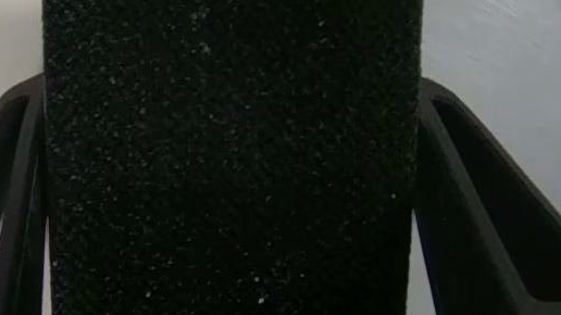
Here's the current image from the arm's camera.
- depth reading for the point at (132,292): 9cm
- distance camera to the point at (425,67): 24cm
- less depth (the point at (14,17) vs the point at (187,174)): the point at (187,174)
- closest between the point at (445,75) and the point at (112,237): the point at (112,237)
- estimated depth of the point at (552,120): 24cm
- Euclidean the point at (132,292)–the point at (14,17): 17cm
